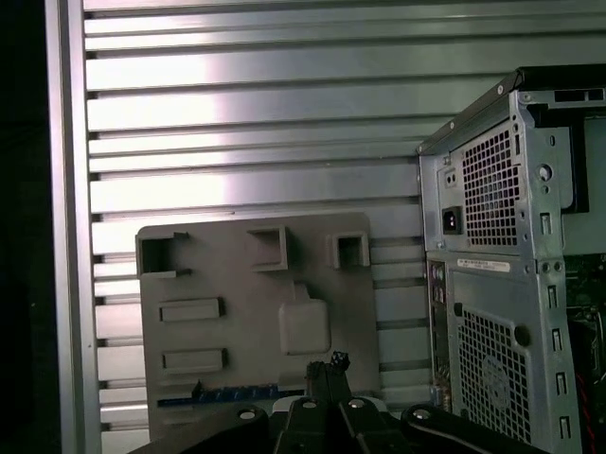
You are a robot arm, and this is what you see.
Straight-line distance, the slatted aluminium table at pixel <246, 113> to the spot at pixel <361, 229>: 158 mm.
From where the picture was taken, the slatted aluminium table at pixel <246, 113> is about 364 mm away.
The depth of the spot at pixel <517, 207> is 203 mm.
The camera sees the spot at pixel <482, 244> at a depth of 272 mm.
